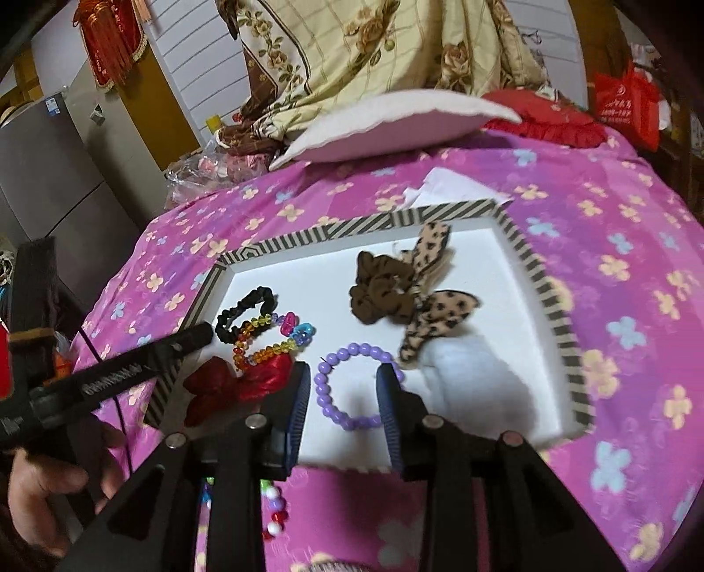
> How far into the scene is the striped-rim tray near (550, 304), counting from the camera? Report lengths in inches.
Approximately 5.7 inches.
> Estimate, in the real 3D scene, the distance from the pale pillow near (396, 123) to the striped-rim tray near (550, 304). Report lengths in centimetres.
Approximately 34.5 centimetres.
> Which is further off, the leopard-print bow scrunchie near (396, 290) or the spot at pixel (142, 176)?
The spot at pixel (142, 176).
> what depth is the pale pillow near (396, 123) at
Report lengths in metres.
Approximately 0.344 metres.
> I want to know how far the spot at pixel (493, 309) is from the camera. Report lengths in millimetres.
Approximately 189 millimetres.
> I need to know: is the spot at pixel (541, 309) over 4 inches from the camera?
Yep.
